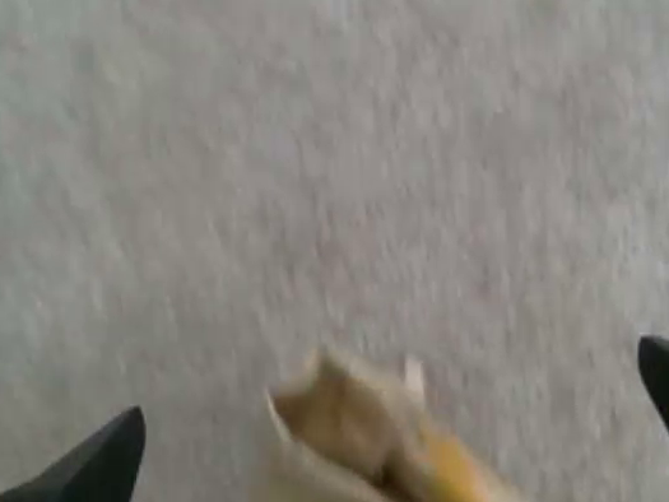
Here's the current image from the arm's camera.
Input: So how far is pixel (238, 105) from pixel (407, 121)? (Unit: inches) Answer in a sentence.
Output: Going straight from pixel (238, 105) to pixel (407, 121) covers 3 in.
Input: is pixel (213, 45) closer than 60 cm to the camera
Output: yes
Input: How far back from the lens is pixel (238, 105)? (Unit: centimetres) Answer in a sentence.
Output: The z-distance from the camera to pixel (238, 105) is 24 cm.
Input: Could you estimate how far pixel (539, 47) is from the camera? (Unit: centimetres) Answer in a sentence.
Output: Relative to the camera, pixel (539, 47) sits at a depth of 30 cm.
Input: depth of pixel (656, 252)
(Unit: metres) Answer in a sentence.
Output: In camera coordinates, pixel (656, 252) has a depth of 0.27 m.
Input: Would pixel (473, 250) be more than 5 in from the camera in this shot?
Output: yes
